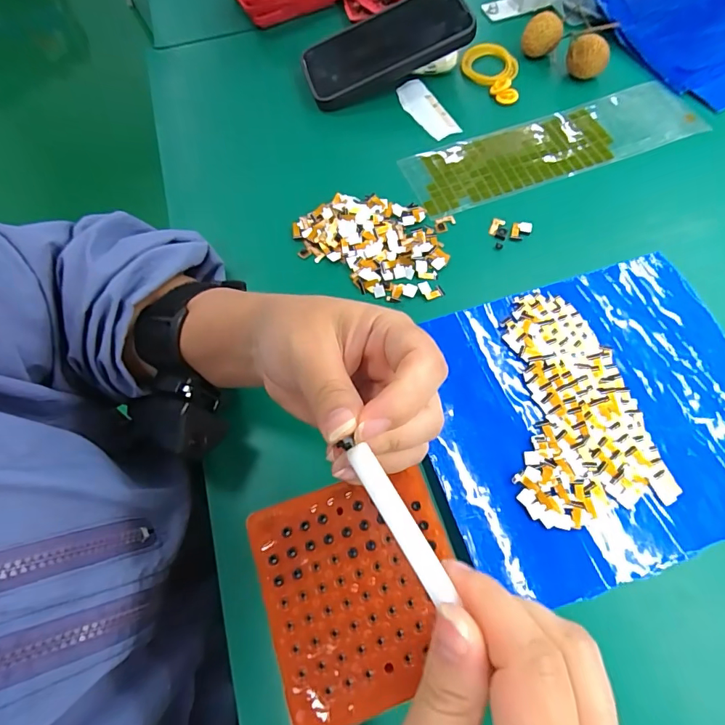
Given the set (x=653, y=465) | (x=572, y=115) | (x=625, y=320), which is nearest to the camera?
(x=653, y=465)

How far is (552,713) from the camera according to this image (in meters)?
0.110

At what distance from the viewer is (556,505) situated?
269 mm

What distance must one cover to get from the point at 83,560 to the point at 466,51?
1.694 feet

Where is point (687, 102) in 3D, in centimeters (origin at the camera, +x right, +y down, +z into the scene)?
(30.1, -24.1, 41.2)

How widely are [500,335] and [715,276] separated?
0.577ft

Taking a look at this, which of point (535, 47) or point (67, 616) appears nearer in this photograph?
point (67, 616)

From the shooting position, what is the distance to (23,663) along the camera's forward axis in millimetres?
183

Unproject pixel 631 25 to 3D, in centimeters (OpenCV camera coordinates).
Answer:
(26.9, -33.7, 44.4)

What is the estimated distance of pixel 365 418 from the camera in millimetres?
149

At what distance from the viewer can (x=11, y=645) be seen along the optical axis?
184 mm

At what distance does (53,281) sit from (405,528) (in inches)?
10.23

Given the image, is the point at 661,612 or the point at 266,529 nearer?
the point at 266,529

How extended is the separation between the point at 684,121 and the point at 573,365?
27.9 cm

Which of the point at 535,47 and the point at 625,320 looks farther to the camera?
the point at 535,47

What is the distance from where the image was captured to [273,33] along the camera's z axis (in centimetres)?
47.1

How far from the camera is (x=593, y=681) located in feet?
0.404

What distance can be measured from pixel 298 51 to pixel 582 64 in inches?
10.73

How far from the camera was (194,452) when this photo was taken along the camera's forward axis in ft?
0.844

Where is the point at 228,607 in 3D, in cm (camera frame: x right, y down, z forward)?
(-7.7, 14.1, 25.6)

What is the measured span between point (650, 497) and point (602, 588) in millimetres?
63

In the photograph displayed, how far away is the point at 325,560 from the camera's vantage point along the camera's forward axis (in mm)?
196

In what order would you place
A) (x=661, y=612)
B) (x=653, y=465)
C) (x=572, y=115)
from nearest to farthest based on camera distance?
1. (x=661, y=612)
2. (x=653, y=465)
3. (x=572, y=115)
